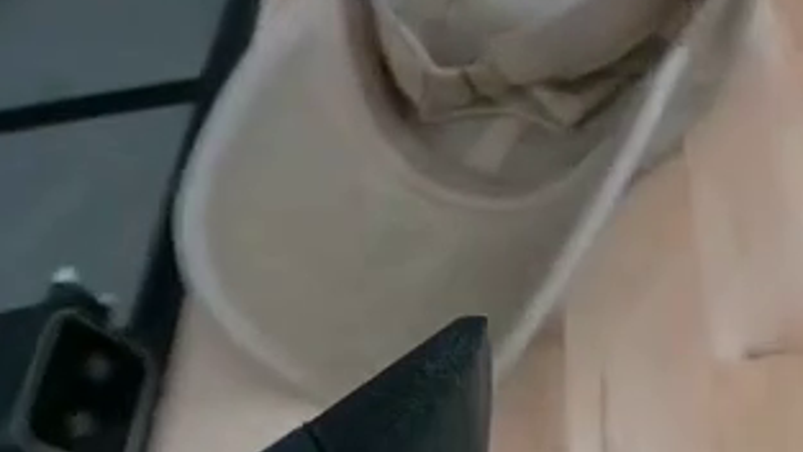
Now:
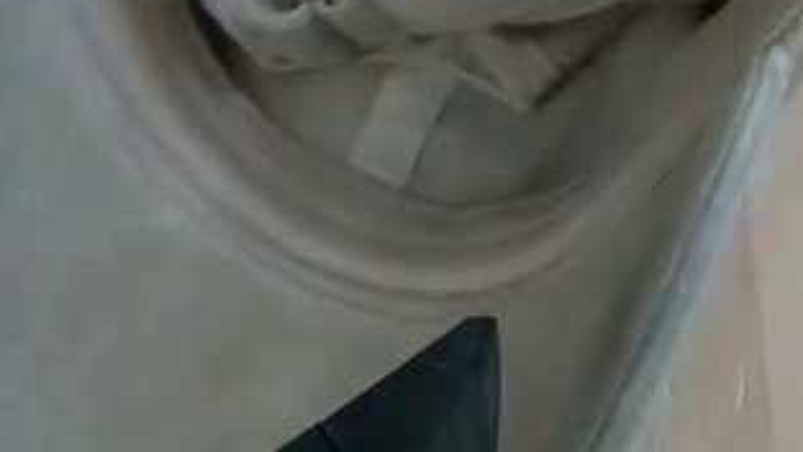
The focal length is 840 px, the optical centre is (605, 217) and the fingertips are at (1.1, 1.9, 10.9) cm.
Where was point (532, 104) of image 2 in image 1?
[573, 125]
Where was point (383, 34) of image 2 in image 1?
[495, 85]
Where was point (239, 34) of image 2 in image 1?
[416, 93]
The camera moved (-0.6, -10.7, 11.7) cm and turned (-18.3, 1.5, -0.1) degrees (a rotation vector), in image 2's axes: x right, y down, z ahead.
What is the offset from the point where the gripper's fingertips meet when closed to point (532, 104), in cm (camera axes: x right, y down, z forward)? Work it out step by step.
Same point in image 1: (573, 125)
Lens distortion: small
Corrected for the turn = (573, 125) rotated by (18.3, -1.5, 0.1) degrees = (547, -167)
Parallax in y = -167 − 104 = -271 px
Pixels from centre = -167 − 217 = -384 px
Depth = (focal length × move down − pixels from centre × move ahead) ÷ parallax = (840 × (-10.7) − (-384) × 11.7) ÷ (-271) = (-8988 − (-4492.8)) ÷ (-271) = -4495.2 ÷ (-271) = 16.6 cm
Right of the camera = (x − centre x) × depth ÷ focal length = (532 − 605) × 16.6 ÷ 840 = -1.4 cm
Down from the camera = (y − centre y) × depth ÷ focal length = (104 − 217) × 16.6 ÷ 840 = -2.2 cm
From the fingertips = (right, down, depth) − fingertips = (-1.4, -2.2, 16.6) − (1.1, 1.9, 10.9) = (-2.5, -4.1, 5.7) cm
If I closed now, would that point be between the fingertips? no
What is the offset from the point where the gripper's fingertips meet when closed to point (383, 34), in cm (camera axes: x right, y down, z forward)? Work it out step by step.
Same point in image 1: (495, 85)
Lens distortion: small
Corrected for the turn = (495, 85) rotated by (18.3, -1.5, 0.1) degrees = (459, -217)
Parallax in y = -217 − 34 = -251 px
Pixels from centre = -217 − 217 = -434 px
Depth = (focal length × move down − pixels from centre × move ahead) ÷ parallax = (840 × (-10.7) − (-434) × 11.7) ÷ (-251) = (-8988 − (-5077.8)) ÷ (-251) = -3910.2 ÷ (-251) = 15.6 cm
Right of the camera = (x − centre x) × depth ÷ focal length = (383 − 605) × 15.6 ÷ 840 = -4.1 cm
Down from the camera = (y − centre y) × depth ÷ focal length = (34 − 217) × 15.6 ÷ 840 = -3.4 cm
From the fingertips = (right, down, depth) − fingertips = (-4.1, -3.4, 15.6) − (1.1, 1.9, 10.9) = (-5.2, -5.3, 4.7) cm
If I closed now, would that point be between the fingertips? no
